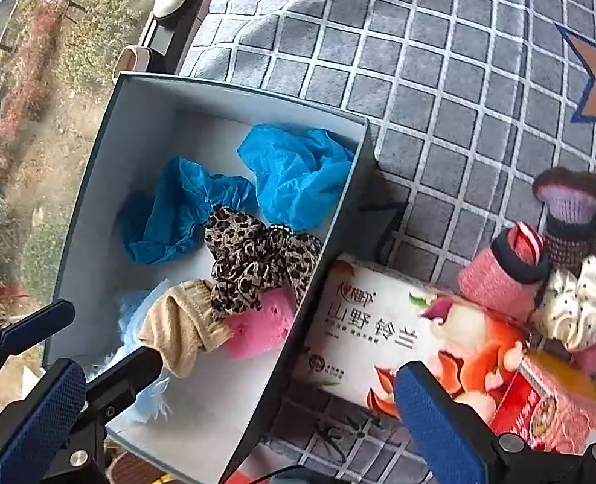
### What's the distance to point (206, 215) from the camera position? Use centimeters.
32.9 centimeters

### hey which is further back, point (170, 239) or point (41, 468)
point (170, 239)

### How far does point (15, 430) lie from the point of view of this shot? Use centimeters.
5.8 centimeters

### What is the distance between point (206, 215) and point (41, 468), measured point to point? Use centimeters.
27.9 centimeters

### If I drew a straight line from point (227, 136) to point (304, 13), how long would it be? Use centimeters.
14.0 centimeters

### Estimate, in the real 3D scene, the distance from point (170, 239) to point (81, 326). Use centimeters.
12.6 centimeters

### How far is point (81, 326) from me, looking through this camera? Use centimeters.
31.1 centimeters

